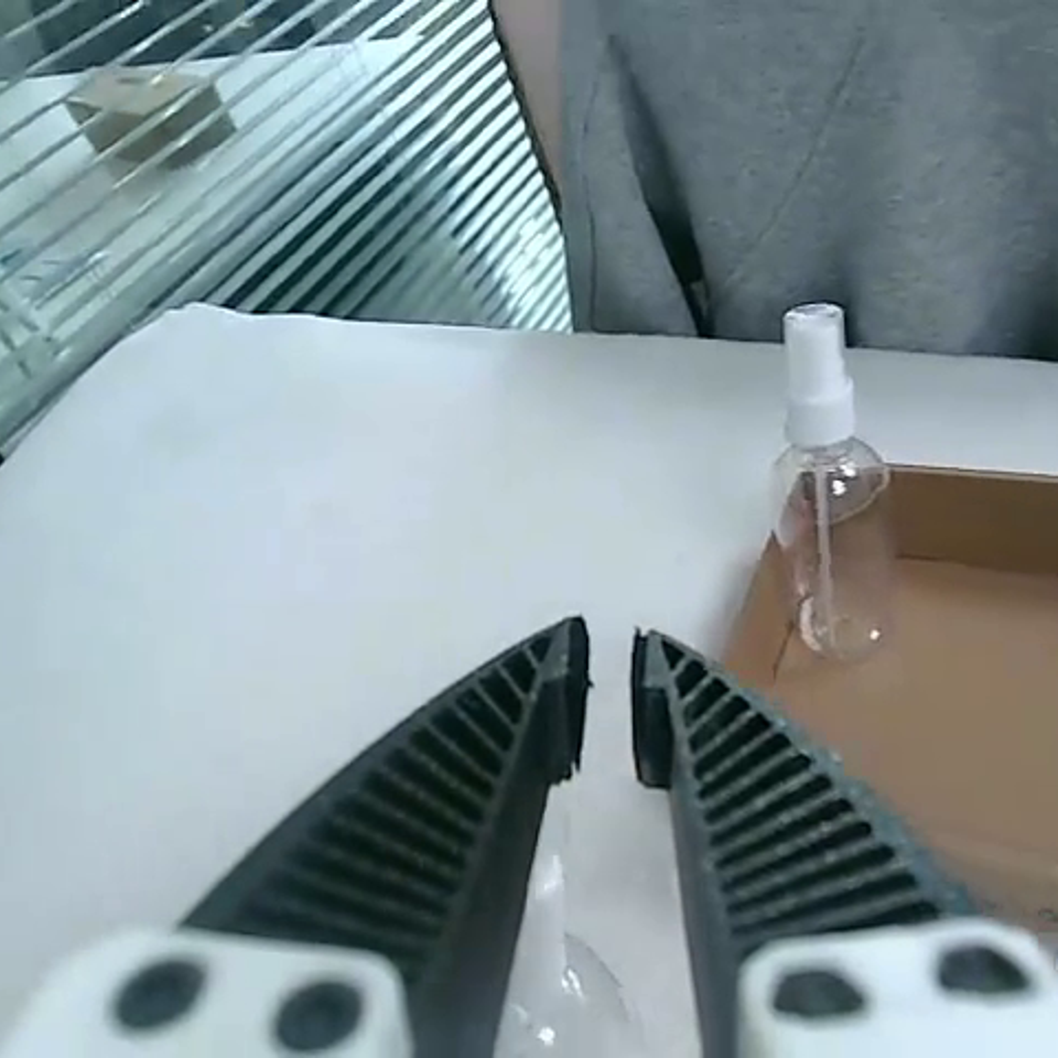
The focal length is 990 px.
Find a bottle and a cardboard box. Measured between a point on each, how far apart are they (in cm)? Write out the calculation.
Bottle: pixel (832, 479), depth ~ 36.7 cm
Cardboard box: pixel (1041, 715), depth ~ 39.2 cm
Difference in the image plane ~ 12.6 cm
Depth difference = 39.2 - 36.7 = 2.5 cm
Straight-line distance = sqrt(difference in the image plane**2 + depth difference**2) = sqrt(12.6**2 + 2.5**2) = 12.8 cm
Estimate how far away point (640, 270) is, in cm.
63.5
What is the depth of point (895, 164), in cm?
49.7
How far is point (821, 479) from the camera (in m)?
0.367
